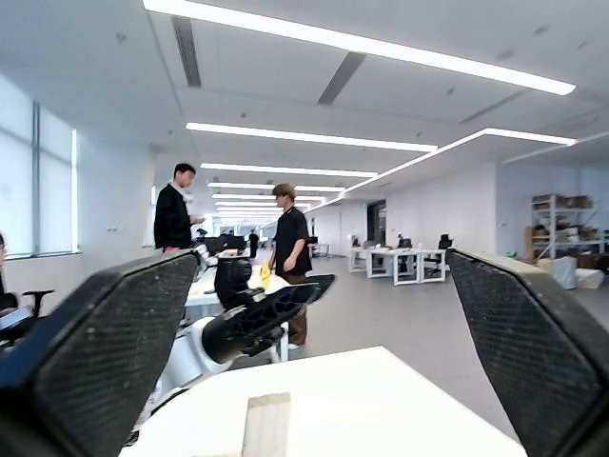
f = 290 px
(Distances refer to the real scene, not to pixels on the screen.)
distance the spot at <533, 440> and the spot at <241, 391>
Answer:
74.2 cm
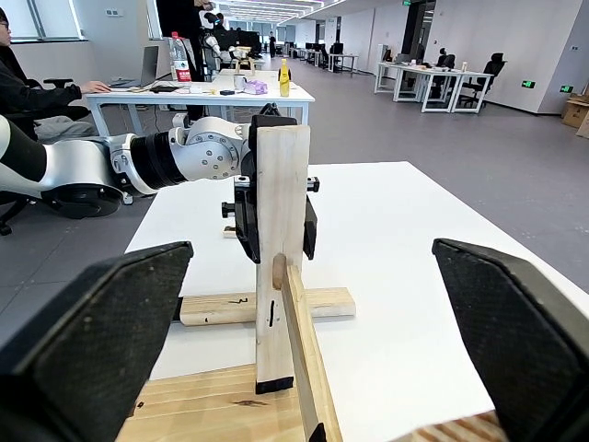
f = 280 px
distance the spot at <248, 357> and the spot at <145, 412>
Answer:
10.2 cm
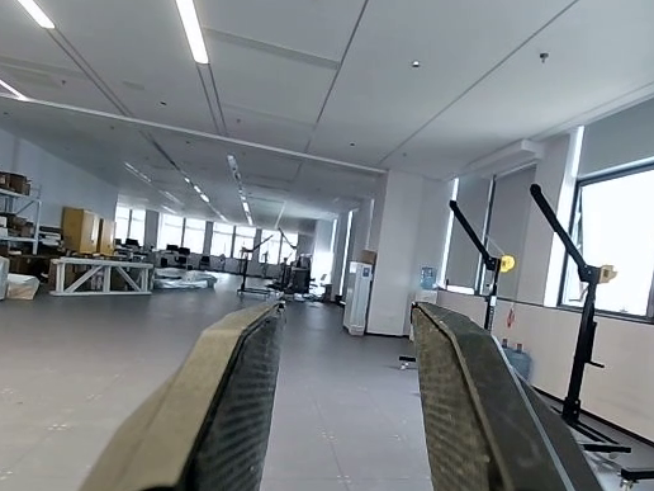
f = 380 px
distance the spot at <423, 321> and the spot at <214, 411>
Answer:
4.8 cm
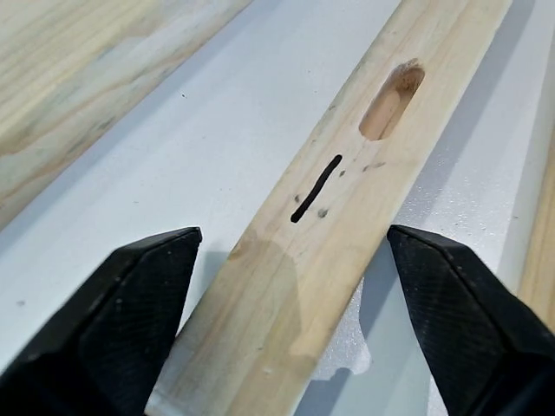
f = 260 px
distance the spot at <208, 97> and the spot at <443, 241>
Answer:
13.5 cm
